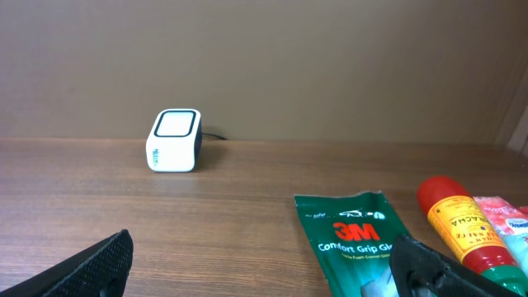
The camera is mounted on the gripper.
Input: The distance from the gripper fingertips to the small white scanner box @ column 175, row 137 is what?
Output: 43.6 centimetres
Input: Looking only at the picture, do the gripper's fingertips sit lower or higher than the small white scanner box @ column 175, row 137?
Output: lower
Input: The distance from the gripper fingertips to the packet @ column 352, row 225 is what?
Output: 29.8 centimetres
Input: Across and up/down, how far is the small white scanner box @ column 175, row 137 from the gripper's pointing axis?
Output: left by 16.3 centimetres, down by 11.8 centimetres
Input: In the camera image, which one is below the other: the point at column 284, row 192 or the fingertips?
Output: the fingertips
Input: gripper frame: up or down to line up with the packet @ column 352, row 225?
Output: down
